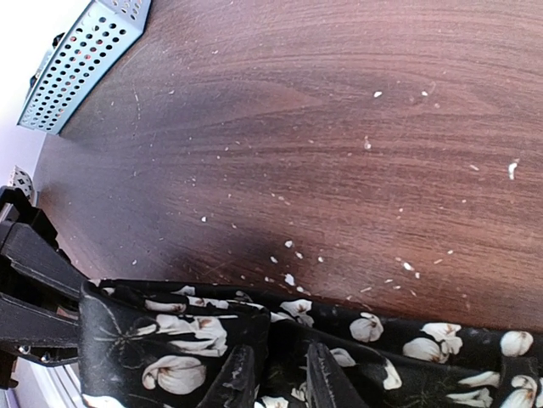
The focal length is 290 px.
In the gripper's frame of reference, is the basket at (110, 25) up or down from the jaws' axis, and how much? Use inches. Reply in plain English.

The gripper's vertical error to the basket at (110, 25), expressed in its own frame, is 6.9in up.

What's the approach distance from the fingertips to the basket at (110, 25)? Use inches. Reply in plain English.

Counting only the direction the gripper points, the basket at (110, 25) is ahead of the jaw tips by 10.0in.

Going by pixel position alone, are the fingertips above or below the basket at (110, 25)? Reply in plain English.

In the camera image, the fingertips are below the basket at (110, 25).

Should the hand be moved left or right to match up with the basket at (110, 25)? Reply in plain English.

From the hand's current position, the basket at (110, 25) is to the left.

